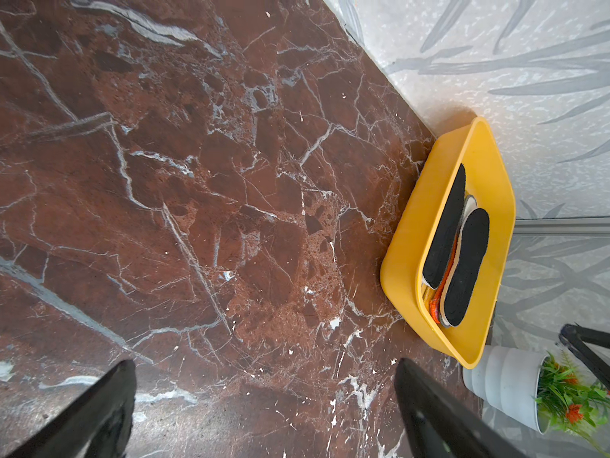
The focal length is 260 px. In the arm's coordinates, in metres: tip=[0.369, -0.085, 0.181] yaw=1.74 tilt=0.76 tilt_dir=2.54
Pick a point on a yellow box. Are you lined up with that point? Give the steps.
Yellow box: pixel (404, 291)
Spot straight below the gripper: (166, 295)
Offset right in the picture ≈ 0.294 m
Offset up in the picture ≈ -0.019 m
Picture right, in the arm's axes = (cos(yaw), sin(yaw)) = (cos(1.74), sin(1.74)) = (-0.168, 0.986)
Picture up, in the arm's axes = (-sin(yaw), cos(yaw)) = (-0.986, -0.168)
Move = offset right × picture right + offset up × picture up = 0.294 × (-0.168, 0.986) + (-0.019) × (-0.986, -0.168) = (-0.031, 0.293) m
New position = tip + move = (0.369, -0.085) + (-0.031, 0.293) = (0.338, 0.208) m
Distance to move = √((-0.031)² + 0.293²) = 0.295 m
Lined up (within 0.02 m)? 0.295 ≥ 0.02, so no
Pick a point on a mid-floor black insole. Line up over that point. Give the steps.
Mid-floor black insole: pixel (442, 244)
Spot straight below the gripper: (166, 295)
Offset right in the picture ≈ 0.424 m
Offset up in the picture ≈ 0.041 m
Picture right, in the arm's axes = (cos(yaw), sin(yaw)) = (cos(1.74), sin(1.74)) = (-0.168, 0.986)
Picture up, in the arm's axes = (-sin(yaw), cos(yaw)) = (-0.986, -0.168)
Move = offset right × picture right + offset up × picture up = 0.424 × (-0.168, 0.986) + 0.041 × (-0.986, -0.168) = (-0.112, 0.411) m
New position = tip + move = (0.369, -0.085) + (-0.112, 0.411) = (0.257, 0.326) m
Distance to move = √((-0.112)² + 0.411²) = 0.426 m
Lined up before moving (within 0.02 m)? 0.426 ≥ 0.02, so no
